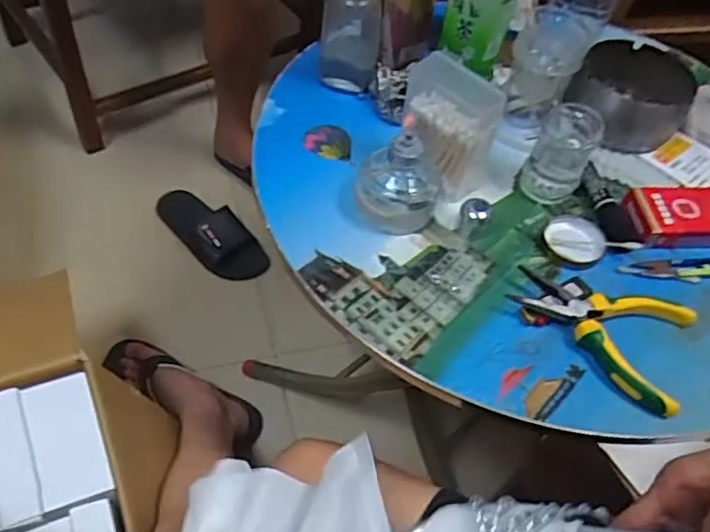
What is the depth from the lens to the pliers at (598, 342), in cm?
49.8
